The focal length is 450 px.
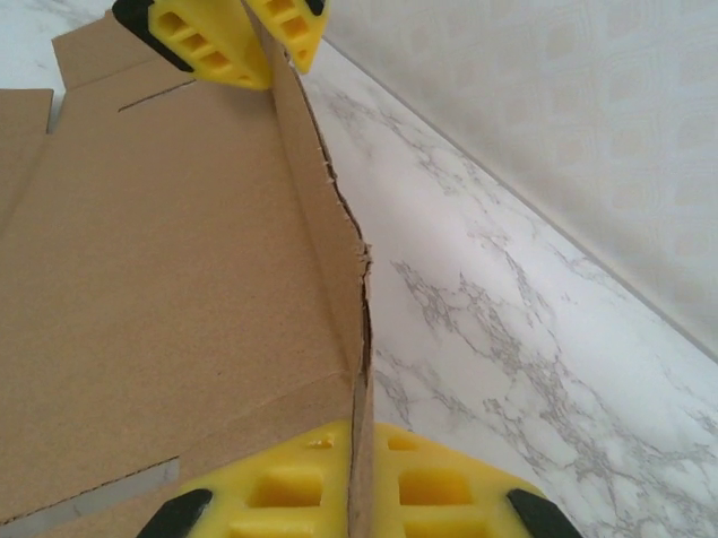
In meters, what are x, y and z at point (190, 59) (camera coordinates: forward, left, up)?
(0.183, 0.070, 0.087)

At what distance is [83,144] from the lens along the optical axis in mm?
312

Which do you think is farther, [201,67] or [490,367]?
[490,367]

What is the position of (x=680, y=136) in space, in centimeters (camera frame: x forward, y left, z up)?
(34.5, -25.0, 10.4)

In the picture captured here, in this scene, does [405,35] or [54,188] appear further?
[405,35]

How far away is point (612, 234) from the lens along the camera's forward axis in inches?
16.44

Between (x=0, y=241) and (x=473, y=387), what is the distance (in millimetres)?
314

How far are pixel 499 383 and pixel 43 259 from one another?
298 millimetres

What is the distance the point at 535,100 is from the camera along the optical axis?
40.8cm

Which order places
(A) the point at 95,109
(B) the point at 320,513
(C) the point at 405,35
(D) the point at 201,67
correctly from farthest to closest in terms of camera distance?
(C) the point at 405,35, (A) the point at 95,109, (D) the point at 201,67, (B) the point at 320,513

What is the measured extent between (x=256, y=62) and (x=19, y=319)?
7.47 inches

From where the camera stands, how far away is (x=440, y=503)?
0.237 feet

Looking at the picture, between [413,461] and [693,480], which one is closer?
[413,461]

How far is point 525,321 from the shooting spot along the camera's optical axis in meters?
0.34

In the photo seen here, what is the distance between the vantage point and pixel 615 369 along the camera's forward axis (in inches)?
13.30

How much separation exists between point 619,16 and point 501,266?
8.16 inches

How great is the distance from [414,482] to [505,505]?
0.052 feet

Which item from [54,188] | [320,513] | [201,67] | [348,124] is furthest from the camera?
[348,124]

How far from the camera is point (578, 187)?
419 mm

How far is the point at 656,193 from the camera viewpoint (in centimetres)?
37.6

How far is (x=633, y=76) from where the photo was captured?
0.35 m

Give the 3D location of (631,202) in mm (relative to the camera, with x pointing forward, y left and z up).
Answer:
(393, -242, 59)

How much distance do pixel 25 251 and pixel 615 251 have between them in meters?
0.47
